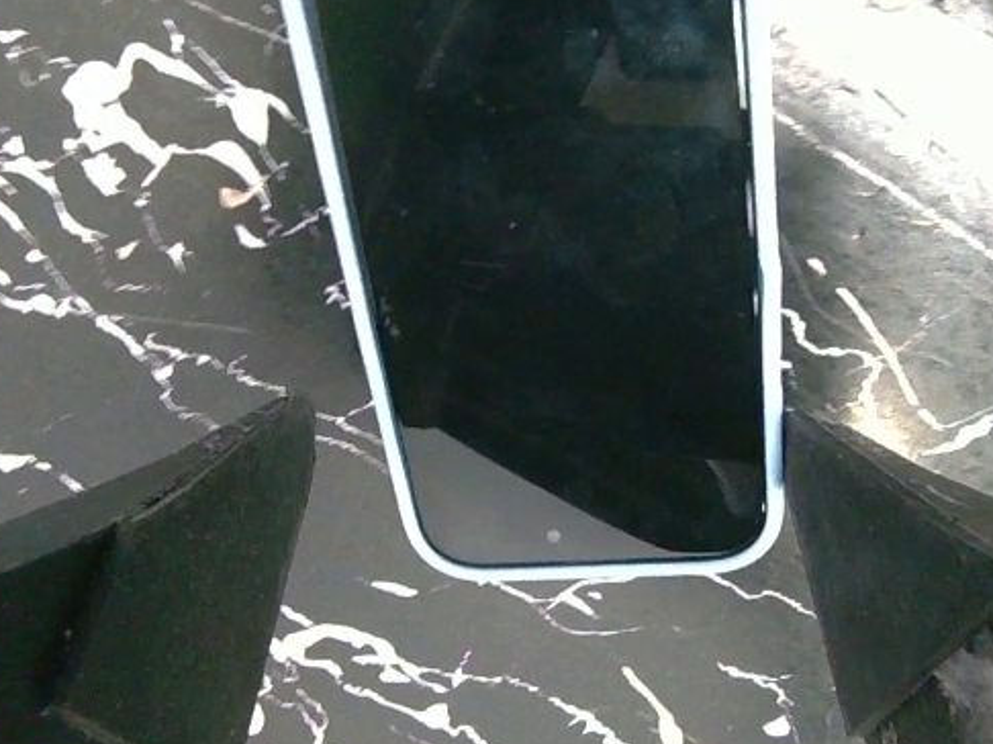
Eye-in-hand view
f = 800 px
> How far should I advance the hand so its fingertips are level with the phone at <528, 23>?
It's 38 millimetres.
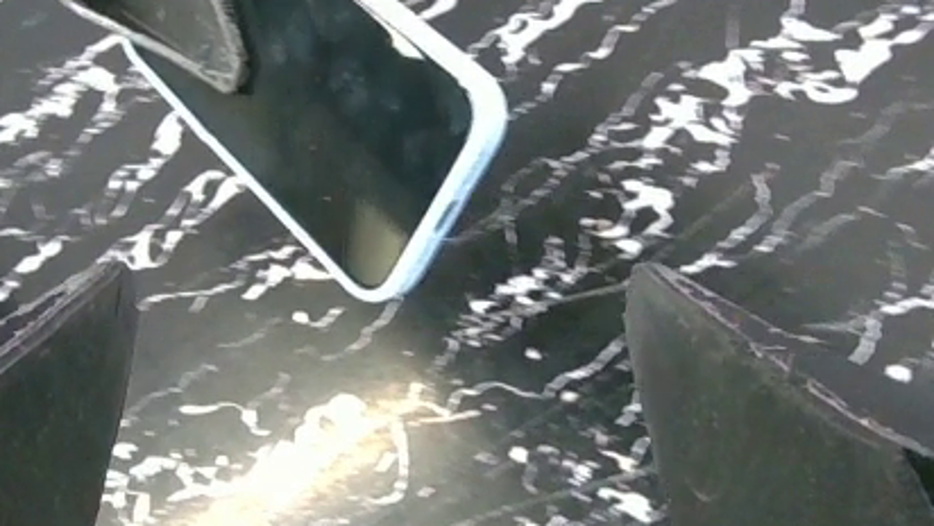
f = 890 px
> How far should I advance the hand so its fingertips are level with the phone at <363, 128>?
It's 90 millimetres.
